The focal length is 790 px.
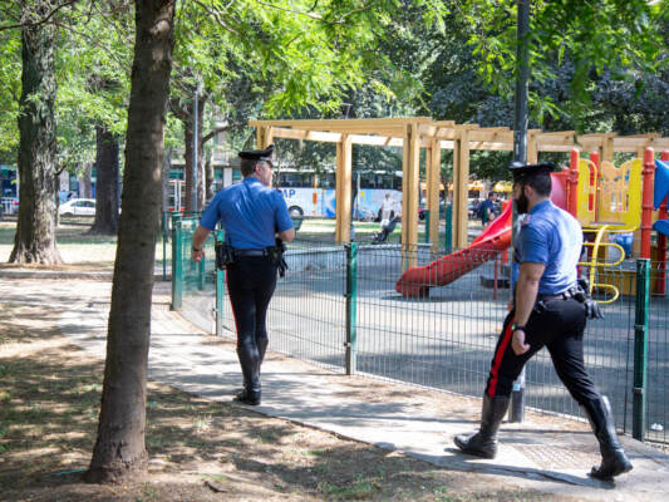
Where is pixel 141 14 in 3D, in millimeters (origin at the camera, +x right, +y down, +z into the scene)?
(-969, -1186, 3957)

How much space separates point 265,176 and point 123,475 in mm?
2899

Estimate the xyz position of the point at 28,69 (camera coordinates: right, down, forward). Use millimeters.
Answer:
(-6304, -3733, 16227)

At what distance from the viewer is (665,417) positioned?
20.4 ft

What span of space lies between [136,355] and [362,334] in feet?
19.4

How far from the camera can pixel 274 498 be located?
399cm

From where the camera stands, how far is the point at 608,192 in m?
15.3

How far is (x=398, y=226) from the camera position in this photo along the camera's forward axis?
45.2 metres

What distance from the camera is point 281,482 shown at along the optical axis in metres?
4.33

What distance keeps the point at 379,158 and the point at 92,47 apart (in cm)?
3566

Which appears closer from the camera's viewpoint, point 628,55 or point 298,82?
point 628,55

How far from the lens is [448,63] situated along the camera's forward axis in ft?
99.6

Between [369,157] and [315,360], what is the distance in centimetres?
3996

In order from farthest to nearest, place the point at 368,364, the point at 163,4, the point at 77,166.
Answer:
1. the point at 77,166
2. the point at 368,364
3. the point at 163,4

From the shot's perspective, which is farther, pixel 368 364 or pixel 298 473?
pixel 368 364

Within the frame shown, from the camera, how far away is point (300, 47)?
9.27 metres

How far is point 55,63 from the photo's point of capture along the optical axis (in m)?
16.6

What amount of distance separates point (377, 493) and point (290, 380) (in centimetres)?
283

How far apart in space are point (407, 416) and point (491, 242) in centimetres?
930

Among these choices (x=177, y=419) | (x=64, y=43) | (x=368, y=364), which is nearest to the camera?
(x=177, y=419)

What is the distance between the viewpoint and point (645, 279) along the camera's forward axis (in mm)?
5190

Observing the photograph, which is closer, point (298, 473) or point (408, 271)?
point (298, 473)

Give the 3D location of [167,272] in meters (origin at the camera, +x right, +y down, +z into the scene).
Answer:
(-3.54, 0.47, 16.75)
